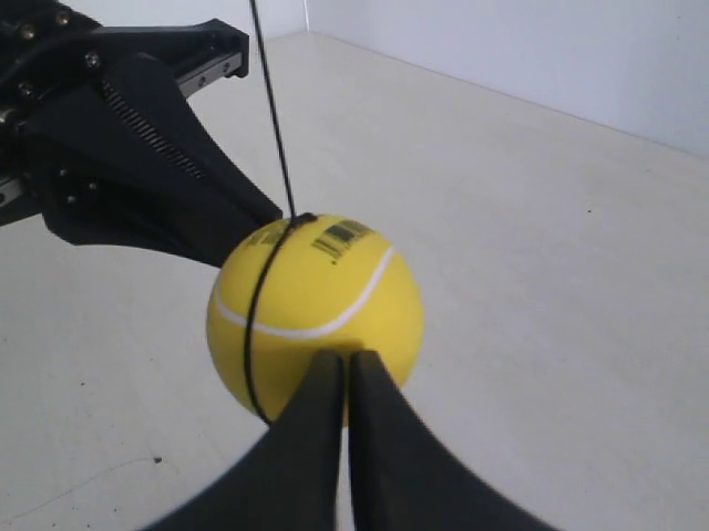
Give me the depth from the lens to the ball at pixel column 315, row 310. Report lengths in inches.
4.4 inches, roughly.
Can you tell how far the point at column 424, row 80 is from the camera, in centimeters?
Looks like 74.0 centimeters.
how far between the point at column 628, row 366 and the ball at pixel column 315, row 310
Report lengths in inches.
It comes to 10.1 inches.
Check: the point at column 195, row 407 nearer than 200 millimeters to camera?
No.
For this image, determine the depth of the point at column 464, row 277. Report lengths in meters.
Looks like 0.381 meters.
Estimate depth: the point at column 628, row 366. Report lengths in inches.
Estimated at 12.0 inches.
